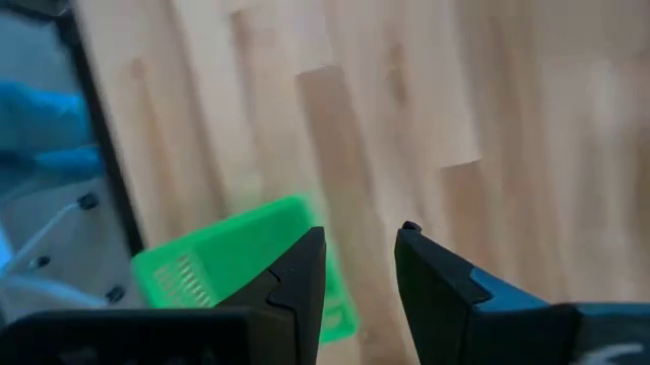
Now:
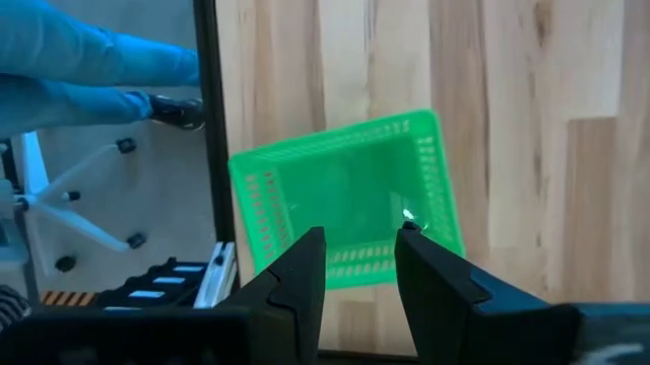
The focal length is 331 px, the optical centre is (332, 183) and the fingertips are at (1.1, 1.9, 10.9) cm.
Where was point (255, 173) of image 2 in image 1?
[166, 264]
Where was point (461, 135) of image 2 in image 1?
[349, 198]
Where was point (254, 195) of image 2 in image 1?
[165, 285]
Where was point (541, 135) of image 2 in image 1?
[418, 186]
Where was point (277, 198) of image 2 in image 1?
[195, 277]
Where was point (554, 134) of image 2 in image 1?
[428, 183]
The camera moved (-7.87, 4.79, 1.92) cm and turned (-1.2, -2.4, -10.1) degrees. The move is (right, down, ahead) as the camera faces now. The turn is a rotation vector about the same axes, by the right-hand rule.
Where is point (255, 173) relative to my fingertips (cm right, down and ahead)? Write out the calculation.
Match in image 1: (166, 264)
Lens distortion: small
With the camera's turn undone = (166, 264) rotated by (1.2, 2.4, 10.1) degrees = (173, 227)
Shift in x = 173 − 255 = -82 px
Pixels from centre = 173 − 332 = -159 px
Depth = (focal length × move right − pixels from centre × move ahead) / shift = (331 × (-7.87) − (-159) × 1.92) / (-82) = (-2604.97 − (-305.28)) / (-82) = -2299.69 / (-82) = 28.0 cm
Right of the camera = (x − centre x) × depth / focal length = (255 − 332) × 28.0 / 331 = -6.5 cm
Down from the camera = (y − centre y) × depth / focal length = (173 − 183) × 28.0 / 331 = -0.8 cm
Offset = (right, down, depth) − fingertips = (-6.5, -0.8, 28.0) − (1.1, 1.9, 10.9) = (-7.6, -2.7, 17.1) cm
Between the fingers? no
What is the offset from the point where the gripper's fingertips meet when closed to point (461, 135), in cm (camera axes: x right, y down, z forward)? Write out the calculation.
Match in image 1: (349, 198)
Lens distortion: small
With the camera's turn undone = (349, 198) rotated by (1.2, 2.4, 10.1) degrees = (361, 195)
Shift in x = 361 − 461 = -100 px
Pixels from centre = 361 − 332 = 29 px
Depth = (focal length × move right − pixels from centre × move ahead) / shift = (331 × (-7.87) − 29 × 1.92) / (-100) = (-2604.97 − 55.68) / (-100) = -2660.65 / (-100) = 26.6 cm
Right of the camera = (x − centre x) × depth / focal length = (461 − 332) × 26.6 / 331 = 10.4 cm
Down from the camera = (y − centre y) × depth / focal length = (135 − 183) × 26.6 / 331 = -3.9 cm
Offset = (right, down, depth) − fingertips = (10.4, -3.9, 26.6) − (1.1, 1.9, 10.9) = (9.3, -5.8, 15.7) cm
Between the fingers? no
